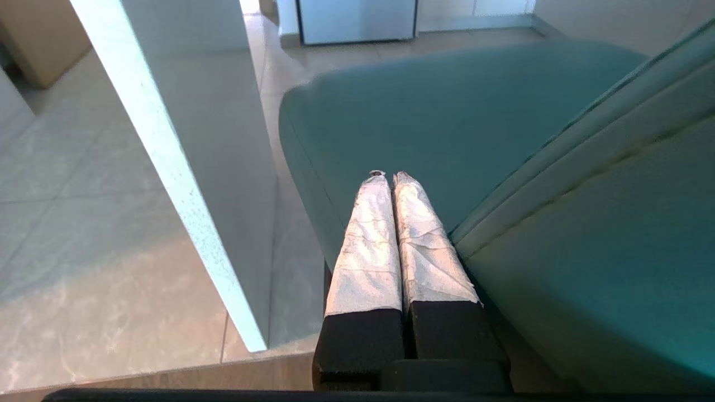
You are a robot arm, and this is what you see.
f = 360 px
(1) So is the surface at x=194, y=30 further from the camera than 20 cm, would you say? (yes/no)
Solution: yes
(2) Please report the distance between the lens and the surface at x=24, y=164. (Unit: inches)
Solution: 50.4
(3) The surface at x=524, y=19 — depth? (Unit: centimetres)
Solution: 218.5
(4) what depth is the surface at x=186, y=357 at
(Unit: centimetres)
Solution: 78.5
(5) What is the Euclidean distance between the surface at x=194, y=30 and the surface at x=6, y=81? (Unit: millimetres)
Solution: 1501
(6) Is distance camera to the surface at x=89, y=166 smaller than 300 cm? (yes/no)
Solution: yes
